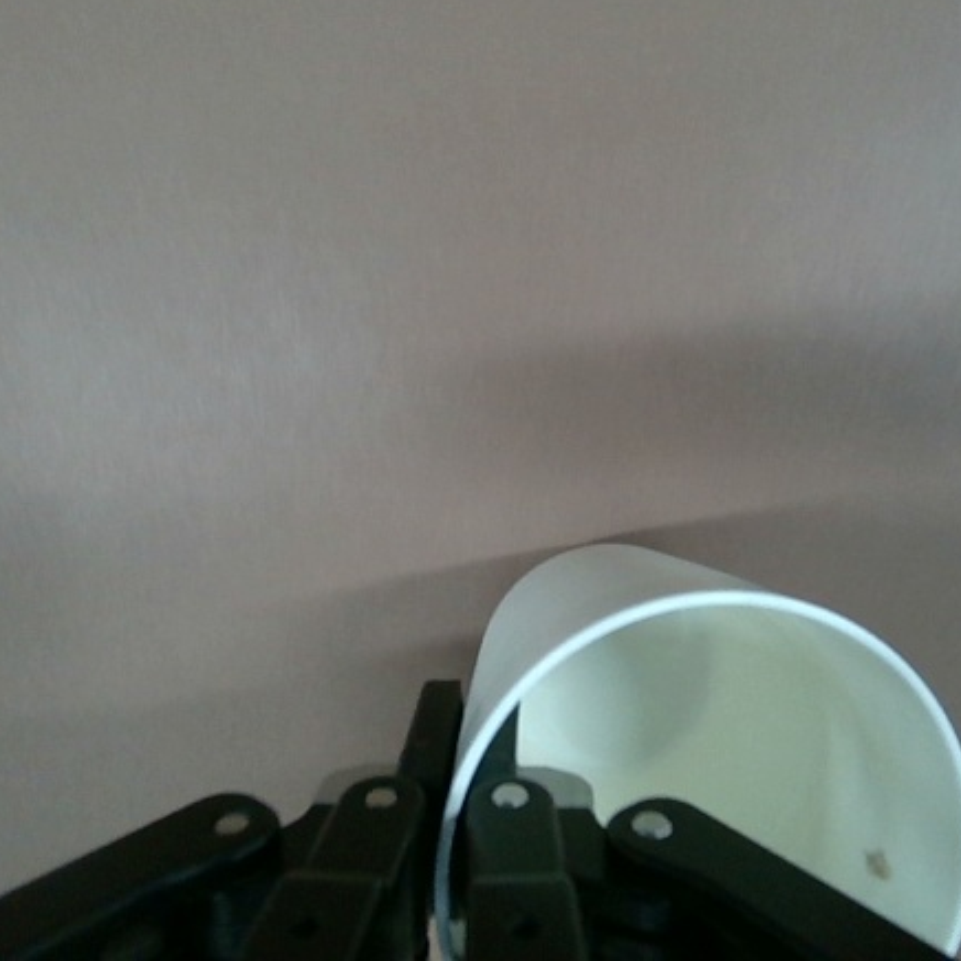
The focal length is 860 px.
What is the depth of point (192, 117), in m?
0.197
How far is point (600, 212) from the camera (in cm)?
20.0
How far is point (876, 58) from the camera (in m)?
0.199
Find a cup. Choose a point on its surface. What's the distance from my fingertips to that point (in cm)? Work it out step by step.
Where the fingertips would meet: at (466, 764), depth ≈ 16.4 cm
Cup: at (662, 675), depth ≈ 20.4 cm
Ahead = object depth - fingertip depth = 20.4 - 16.4 = 4.0 cm
Right of the fingertips ≈ 4.4 cm
Down from the fingertips ≈ -0.6 cm
Total distance = sqrt(ahead^2 + right^2 + down^2) = sqrt(4.0^2 + 4.4^2 + (-0.6)^2) = 6.0 cm
